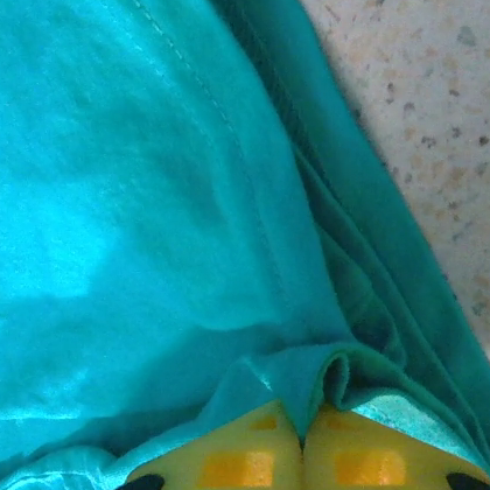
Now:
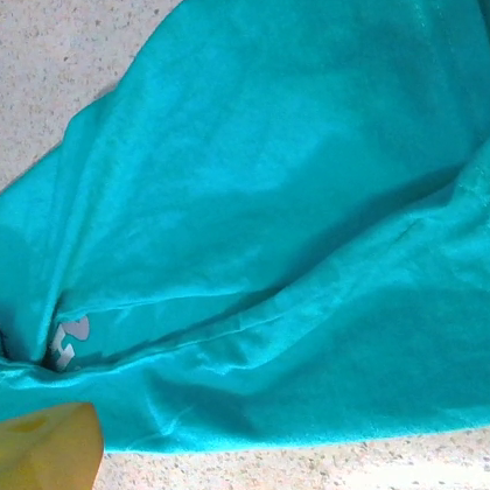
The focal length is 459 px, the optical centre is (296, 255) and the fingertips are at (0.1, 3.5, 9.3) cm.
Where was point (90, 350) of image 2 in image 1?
out of view
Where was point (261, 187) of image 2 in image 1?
[71, 295]
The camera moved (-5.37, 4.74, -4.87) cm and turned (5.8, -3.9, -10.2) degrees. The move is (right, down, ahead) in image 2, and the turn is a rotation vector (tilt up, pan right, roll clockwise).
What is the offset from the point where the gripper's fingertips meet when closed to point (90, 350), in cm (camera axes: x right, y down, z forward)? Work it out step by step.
In image 1: out of view, so can't triangulate
Depth ≈ 31.5 cm
Right of the camera ≈ -14.3 cm
Down from the camera ≈ 6.6 cm
From the fingertips = (right, down, depth) - fingertips = (-14.3, 6.6, 31.5) - (0.1, 3.5, 9.3) = (-14.4, 3.1, 22.2) cm
Between the fingers? no
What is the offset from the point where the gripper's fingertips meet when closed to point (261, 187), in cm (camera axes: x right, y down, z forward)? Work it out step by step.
In image 1: (71, 295)
Lens distortion: small
Corrected for the turn = (71, 295) rotated by (-5.8, 3.9, 10.2) degrees = (99, 303)
Disparity in x = 99 - 261 = -162 px
Pixels from centre = 99 - 296 = -197 px
Depth = (focal length · move right - pixels from centre · move ahead) / disparity = (459 · (-5.37) - (-197) · (-4.87)) / (-162) = (-2464.83 - 959.39) / (-162) = -3424.22 / (-162) = 21.1 cm
Right of the camera = (x - centre x) · depth / focal length = (261 - 296) · 21.1 / 459 = -1.6 cm
Down from the camera = (y - centre y) · depth / focal length = (187 - 255) · 21.1 / 459 = -3.1 cm
From the fingertips = (right, down, depth) - fingertips = (-1.6, -3.1, 21.1) - (0.1, 3.5, 9.3) = (-1.7, -6.6, 11.8) cm
Between the fingers? no
